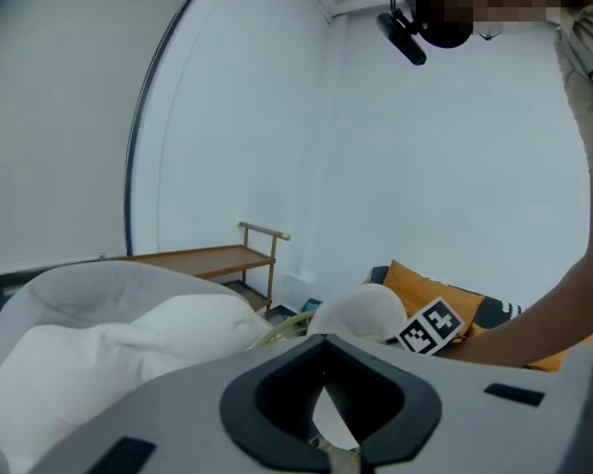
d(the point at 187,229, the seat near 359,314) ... 83.3 centimetres.
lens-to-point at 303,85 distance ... 110.5 centimetres.
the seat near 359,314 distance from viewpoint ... 37.1 centimetres.
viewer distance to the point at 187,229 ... 82.3 centimetres.
